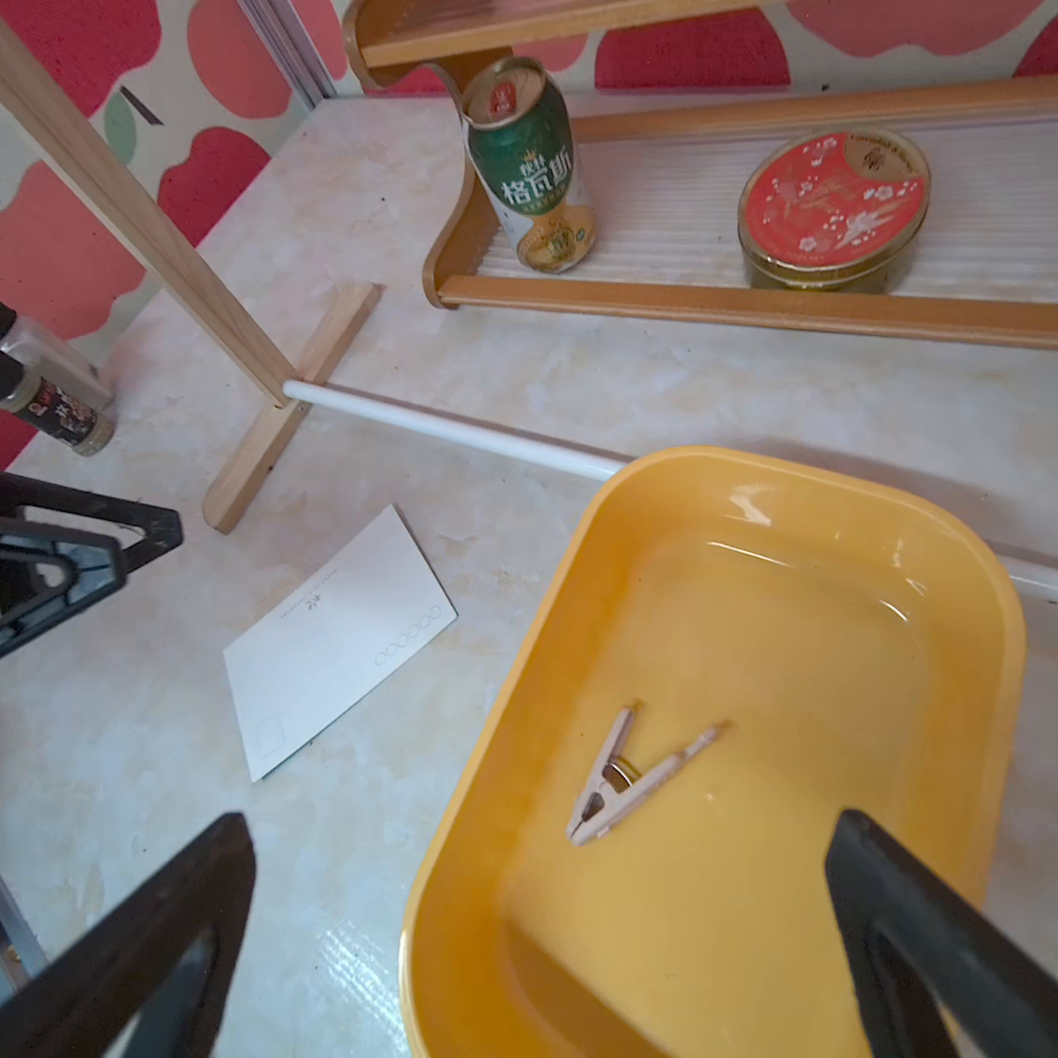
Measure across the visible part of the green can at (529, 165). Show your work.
Physical size: about 6.1 cm
Edges: (480, 179), (574, 153)
Size in pixels = sqrt((574 - 480)^2 + (179 - 153)^2) = 98 px
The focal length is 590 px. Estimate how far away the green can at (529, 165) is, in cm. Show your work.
Depth = focal length * physical size / size in pixels = 590 * 6.1 / 98 = 36.7 cm
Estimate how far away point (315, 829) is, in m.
0.314
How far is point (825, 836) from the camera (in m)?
0.239
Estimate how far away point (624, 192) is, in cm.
45.9
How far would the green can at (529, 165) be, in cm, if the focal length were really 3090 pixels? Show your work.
Depth = focal length * physical size / size in pixels = 3090 * 6.1 / 98 = 192.3 cm
